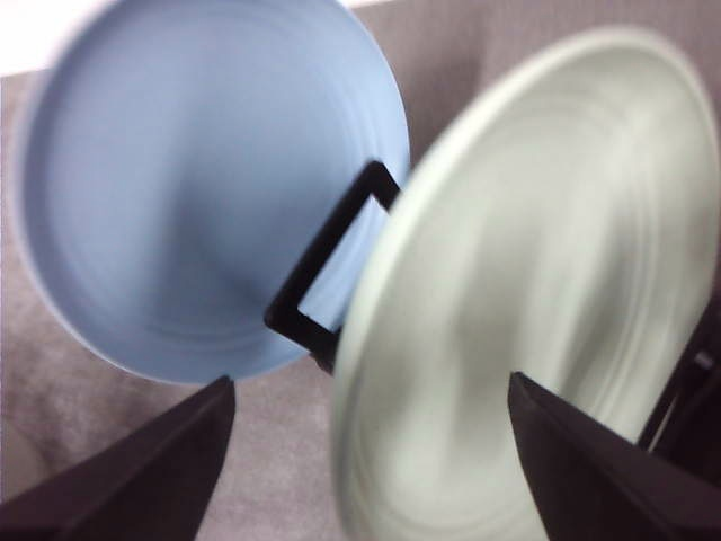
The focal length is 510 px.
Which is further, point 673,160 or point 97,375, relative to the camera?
point 97,375

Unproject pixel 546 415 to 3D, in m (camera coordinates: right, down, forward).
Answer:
(0.035, 0.029, 0.103)

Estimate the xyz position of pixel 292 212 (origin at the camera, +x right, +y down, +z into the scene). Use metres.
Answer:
(-0.044, -0.032, 0.287)

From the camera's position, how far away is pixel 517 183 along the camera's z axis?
159 millimetres

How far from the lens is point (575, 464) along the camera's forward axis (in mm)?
92

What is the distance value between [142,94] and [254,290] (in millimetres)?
114

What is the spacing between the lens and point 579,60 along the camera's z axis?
133mm

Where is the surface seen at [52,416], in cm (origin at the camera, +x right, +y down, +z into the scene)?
(-23.8, 11.0, 38.3)

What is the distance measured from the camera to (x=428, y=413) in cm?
14.9

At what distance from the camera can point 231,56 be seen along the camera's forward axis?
0.24m

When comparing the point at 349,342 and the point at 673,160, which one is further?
the point at 673,160

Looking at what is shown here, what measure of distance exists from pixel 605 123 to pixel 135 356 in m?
0.22

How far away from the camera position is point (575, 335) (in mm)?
214

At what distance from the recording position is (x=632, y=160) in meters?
0.19

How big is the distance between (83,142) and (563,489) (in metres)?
0.20

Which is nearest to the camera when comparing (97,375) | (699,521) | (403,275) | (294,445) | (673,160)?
(699,521)

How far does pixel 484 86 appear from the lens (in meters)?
0.36

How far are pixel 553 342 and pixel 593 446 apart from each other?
0.12 m

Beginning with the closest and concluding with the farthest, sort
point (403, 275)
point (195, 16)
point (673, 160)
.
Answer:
1. point (403, 275)
2. point (673, 160)
3. point (195, 16)

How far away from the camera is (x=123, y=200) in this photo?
223 mm

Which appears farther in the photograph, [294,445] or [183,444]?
[294,445]

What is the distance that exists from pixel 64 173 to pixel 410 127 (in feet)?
0.76

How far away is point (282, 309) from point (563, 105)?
0.16 m
